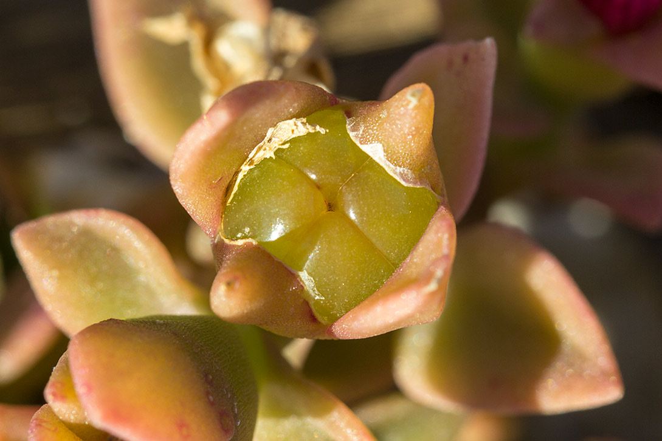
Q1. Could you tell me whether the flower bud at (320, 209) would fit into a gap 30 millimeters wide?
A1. Yes

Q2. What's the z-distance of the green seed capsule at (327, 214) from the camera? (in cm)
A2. 4.1 centimeters

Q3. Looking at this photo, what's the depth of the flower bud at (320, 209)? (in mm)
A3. 40 millimeters

